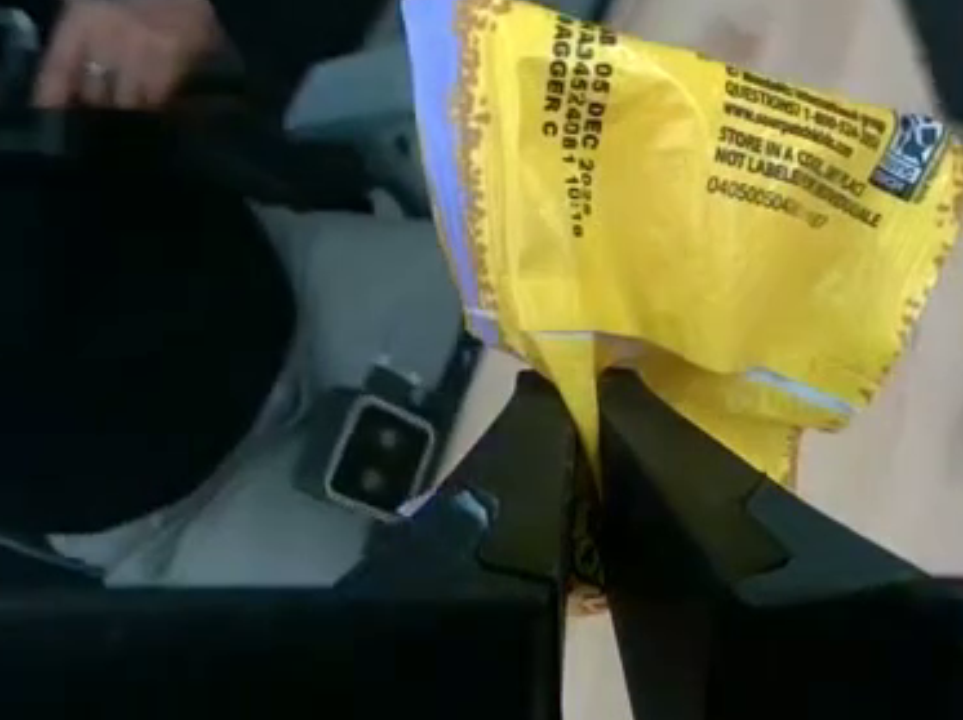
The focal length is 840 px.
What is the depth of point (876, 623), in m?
0.041
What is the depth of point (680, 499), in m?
0.071
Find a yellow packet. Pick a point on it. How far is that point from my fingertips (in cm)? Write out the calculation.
Where the fingertips would meet: at (594, 417), depth ~ 10.9 cm
Yellow packet: at (698, 202), depth ~ 9.9 cm
Forward = object depth - fingertip depth = 9.9 - 10.9 = -1.0 cm
Right of the fingertips ~ 1.1 cm
Down from the fingertips ~ -2.7 cm
Straight-line distance = sqrt(forward**2 + right**2 + down**2) = sqrt((-1.0)**2 + 1.1**2 + (-2.7)**2) = 3.1 cm
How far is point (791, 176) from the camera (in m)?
0.100
